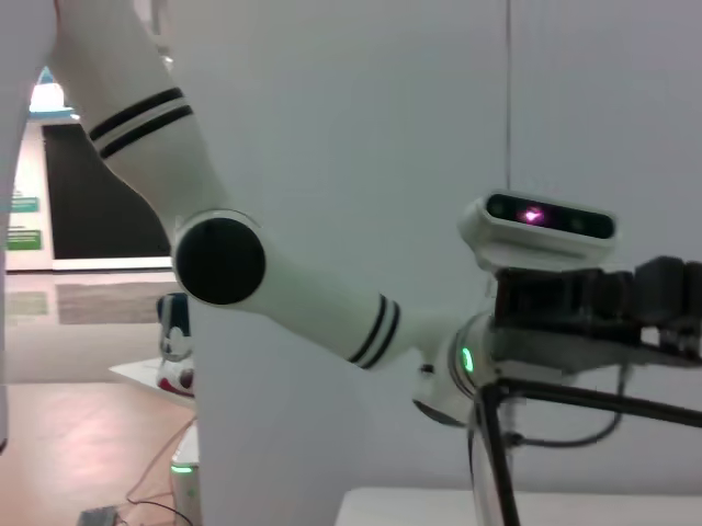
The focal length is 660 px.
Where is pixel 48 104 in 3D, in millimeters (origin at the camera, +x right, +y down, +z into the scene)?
(-1772, -919, 3839)

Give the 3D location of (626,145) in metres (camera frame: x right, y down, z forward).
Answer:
(0.314, -0.141, 0.784)

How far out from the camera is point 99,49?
43.8 cm

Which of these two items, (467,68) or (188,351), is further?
(188,351)

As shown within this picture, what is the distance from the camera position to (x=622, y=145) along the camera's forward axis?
78.4 centimetres

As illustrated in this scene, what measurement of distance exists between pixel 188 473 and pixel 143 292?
2.409 metres

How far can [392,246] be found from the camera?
80.2 centimetres

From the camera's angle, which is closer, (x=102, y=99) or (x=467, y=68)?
(x=102, y=99)

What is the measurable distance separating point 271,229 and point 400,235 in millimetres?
157

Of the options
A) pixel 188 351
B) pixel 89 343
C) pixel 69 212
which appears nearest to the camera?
pixel 188 351

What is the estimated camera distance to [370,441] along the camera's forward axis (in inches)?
32.77

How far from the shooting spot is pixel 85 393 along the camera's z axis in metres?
2.559

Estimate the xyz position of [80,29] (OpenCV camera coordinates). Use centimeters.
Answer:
(-17.9, -15.2, 43.2)

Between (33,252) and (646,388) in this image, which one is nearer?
(646,388)

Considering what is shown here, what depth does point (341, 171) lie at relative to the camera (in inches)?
31.45

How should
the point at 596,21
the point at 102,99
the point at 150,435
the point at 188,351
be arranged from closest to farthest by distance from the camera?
the point at 102,99 → the point at 596,21 → the point at 188,351 → the point at 150,435

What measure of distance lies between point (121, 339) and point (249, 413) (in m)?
2.574

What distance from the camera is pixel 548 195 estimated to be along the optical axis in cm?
78.7

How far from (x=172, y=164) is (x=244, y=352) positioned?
41.1cm

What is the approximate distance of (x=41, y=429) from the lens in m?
2.275

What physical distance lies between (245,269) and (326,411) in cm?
41.1

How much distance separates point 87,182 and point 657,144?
3.969 m

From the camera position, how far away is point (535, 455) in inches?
31.73
